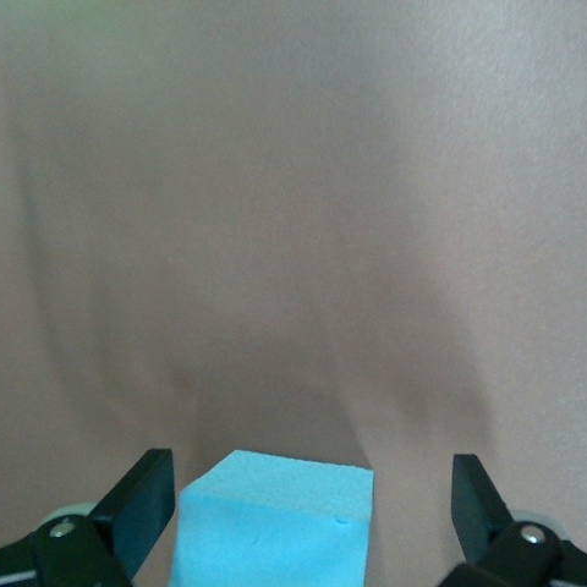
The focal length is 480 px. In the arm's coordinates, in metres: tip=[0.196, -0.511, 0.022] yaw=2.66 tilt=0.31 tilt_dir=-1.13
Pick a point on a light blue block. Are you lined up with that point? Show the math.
Light blue block: pixel (278, 520)
Going straight down, the gripper lands at: (314, 477)
Offset right in the image ~ -0.003 m
Offset up in the image ~ -0.006 m
Image right, in the arm's axes = (cos(yaw), sin(yaw)) = (cos(2.66), sin(2.66)) = (-0.886, 0.463)
Image up, in the arm's axes = (-sin(yaw), cos(yaw)) = (-0.463, -0.886)
Move = offset right * image right + offset up * image up = -0.003 * (-0.886, 0.463) + (-0.006) * (-0.463, -0.886) = (0.005, 0.004) m
New position = tip + move = (0.196, -0.511) + (0.005, 0.004) = (0.201, -0.507) m
Length of the move = sqrt(0.005**2 + 0.004**2) = 0.006 m
Lined up (within 0.02 m)? 0.006 < 0.02, so yes
